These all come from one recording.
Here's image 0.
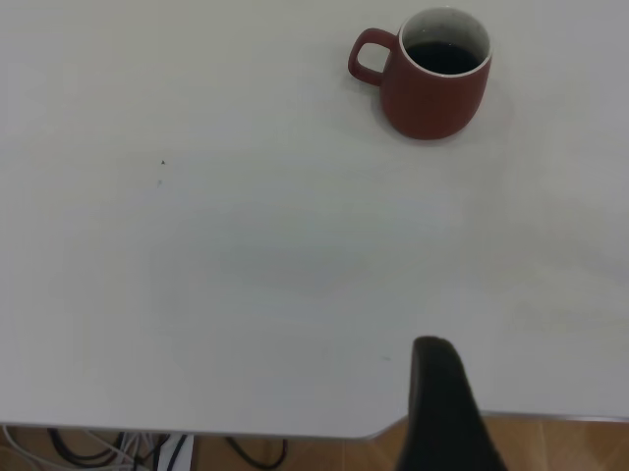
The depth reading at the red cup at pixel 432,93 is 50 centimeters.
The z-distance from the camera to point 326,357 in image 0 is 48 centimeters.
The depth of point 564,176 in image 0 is 56 centimeters.
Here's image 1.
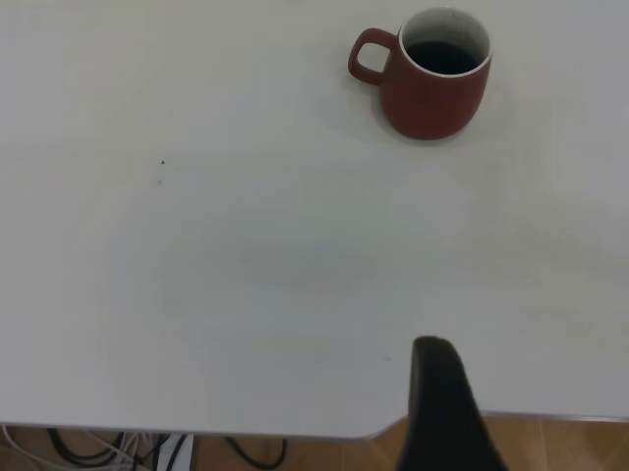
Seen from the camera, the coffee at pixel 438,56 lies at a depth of 54 centimeters.
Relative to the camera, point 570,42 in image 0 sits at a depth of 63 centimeters.
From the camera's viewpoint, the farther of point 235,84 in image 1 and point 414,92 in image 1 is point 235,84 in image 1.
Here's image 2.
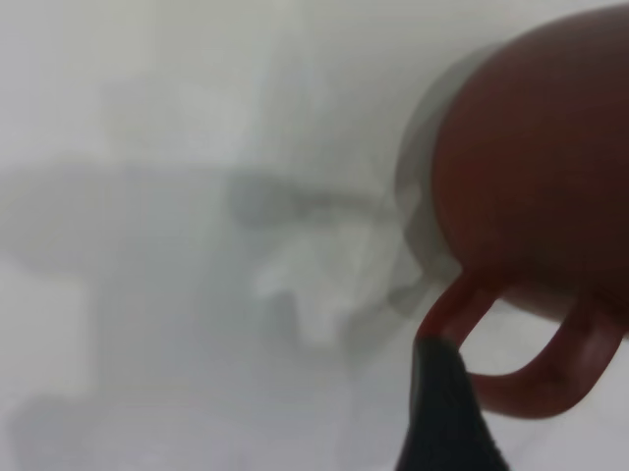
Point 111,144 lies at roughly 19 centimeters from the camera.
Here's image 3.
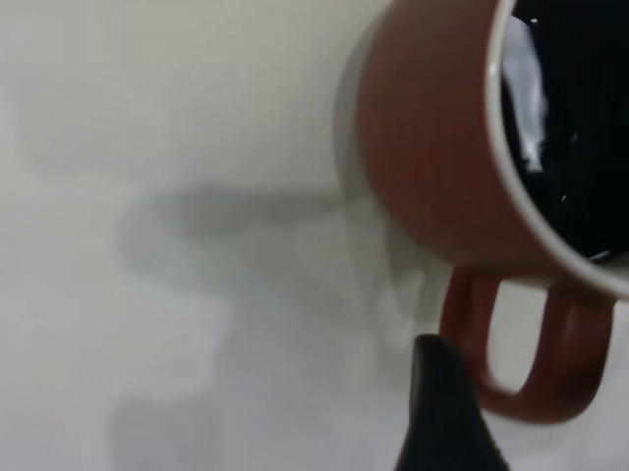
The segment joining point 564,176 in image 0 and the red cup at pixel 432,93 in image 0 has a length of 16 centimeters.
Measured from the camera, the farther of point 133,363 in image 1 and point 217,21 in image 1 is point 217,21 in image 1.
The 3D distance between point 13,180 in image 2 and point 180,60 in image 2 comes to 6 centimeters.
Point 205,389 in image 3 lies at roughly 21 centimeters from the camera.
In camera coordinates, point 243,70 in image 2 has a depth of 20 centimeters.
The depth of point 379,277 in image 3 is 21 centimeters.
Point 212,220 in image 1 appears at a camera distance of 53 centimeters.
